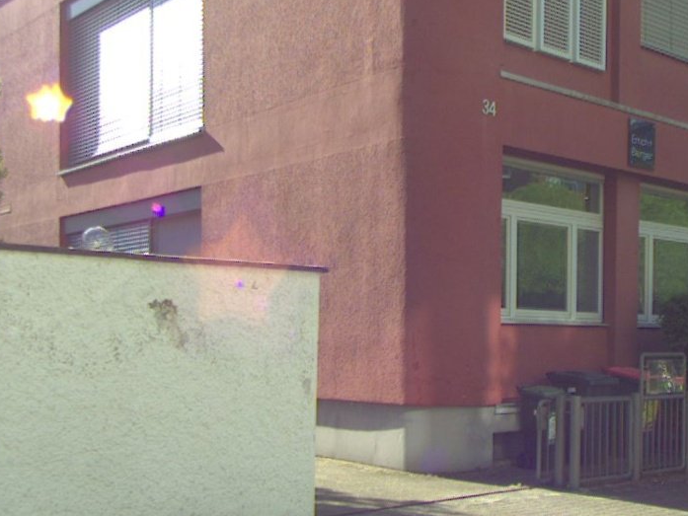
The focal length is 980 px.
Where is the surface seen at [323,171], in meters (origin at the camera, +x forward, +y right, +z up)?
(12.10, -0.26, 1.01)

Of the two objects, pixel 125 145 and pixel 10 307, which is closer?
pixel 10 307

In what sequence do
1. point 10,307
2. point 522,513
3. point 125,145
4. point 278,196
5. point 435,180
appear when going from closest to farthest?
point 10,307, point 522,513, point 435,180, point 278,196, point 125,145

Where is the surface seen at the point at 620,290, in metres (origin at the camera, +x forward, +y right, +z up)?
(12.97, 3.63, -0.43)

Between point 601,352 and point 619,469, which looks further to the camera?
point 601,352

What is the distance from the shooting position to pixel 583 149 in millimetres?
12225

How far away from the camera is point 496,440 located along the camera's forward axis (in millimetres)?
11251

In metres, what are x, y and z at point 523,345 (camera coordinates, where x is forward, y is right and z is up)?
(11.81, 2.17, -1.03)

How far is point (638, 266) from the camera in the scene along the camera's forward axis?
13.2 meters

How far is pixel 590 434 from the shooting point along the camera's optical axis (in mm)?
10196

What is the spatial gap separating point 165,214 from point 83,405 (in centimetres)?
944

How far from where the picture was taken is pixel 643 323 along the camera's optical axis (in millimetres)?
13360

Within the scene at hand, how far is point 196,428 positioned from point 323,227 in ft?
18.4

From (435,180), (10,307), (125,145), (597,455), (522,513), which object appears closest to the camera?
(10,307)

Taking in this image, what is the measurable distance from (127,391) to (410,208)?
5.26 m

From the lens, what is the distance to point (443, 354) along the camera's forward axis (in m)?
10.7

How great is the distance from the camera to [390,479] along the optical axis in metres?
10.0

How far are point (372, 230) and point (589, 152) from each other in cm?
299

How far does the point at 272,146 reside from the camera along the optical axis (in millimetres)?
12899

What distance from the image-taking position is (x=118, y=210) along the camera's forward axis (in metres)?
16.2

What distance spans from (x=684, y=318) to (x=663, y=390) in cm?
148

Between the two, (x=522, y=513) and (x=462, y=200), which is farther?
(x=462, y=200)

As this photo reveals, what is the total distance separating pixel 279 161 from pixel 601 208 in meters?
4.34
